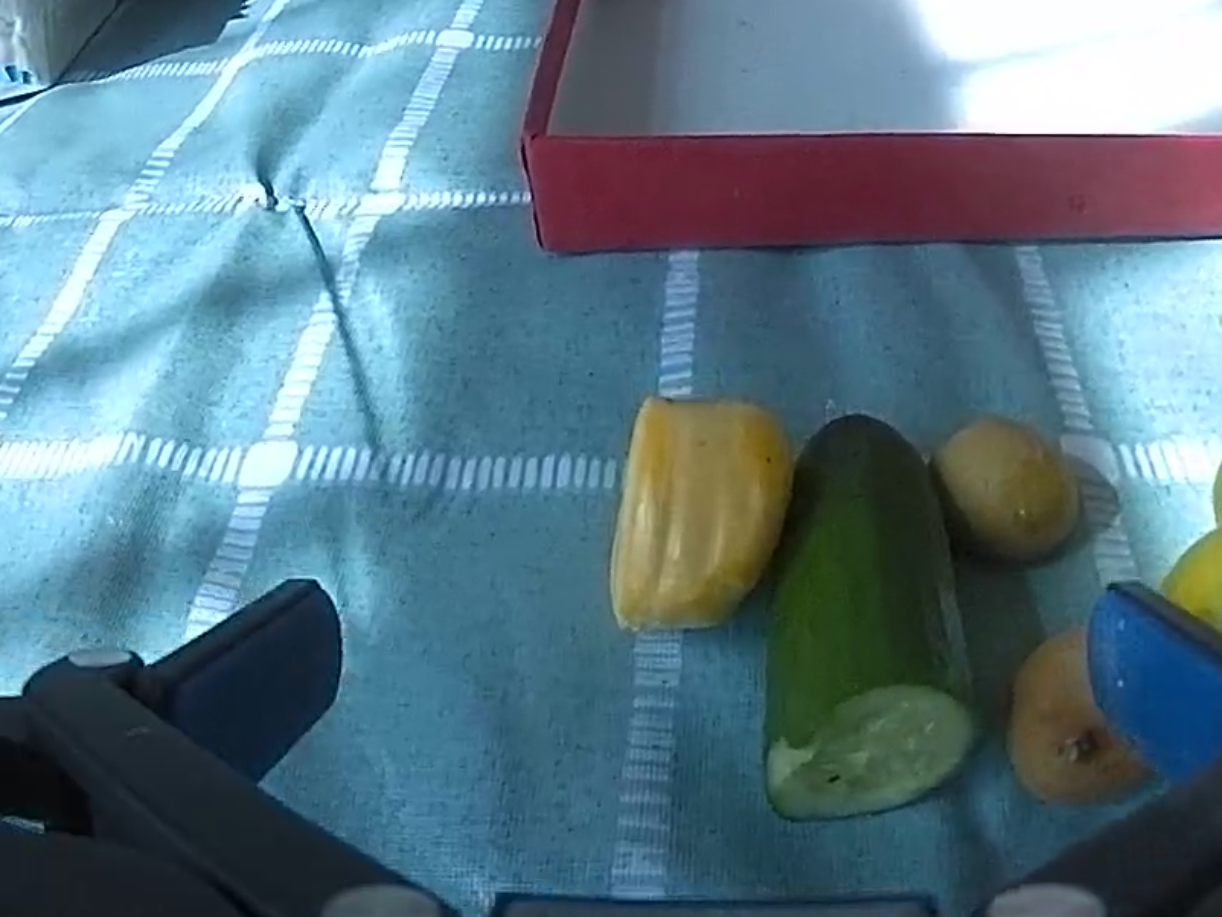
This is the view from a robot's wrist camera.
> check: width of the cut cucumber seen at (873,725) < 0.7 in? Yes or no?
no
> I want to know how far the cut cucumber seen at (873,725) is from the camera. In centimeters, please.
about 16 cm
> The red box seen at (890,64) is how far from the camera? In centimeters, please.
about 36 cm
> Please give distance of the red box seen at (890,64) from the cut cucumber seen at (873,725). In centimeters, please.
about 25 cm
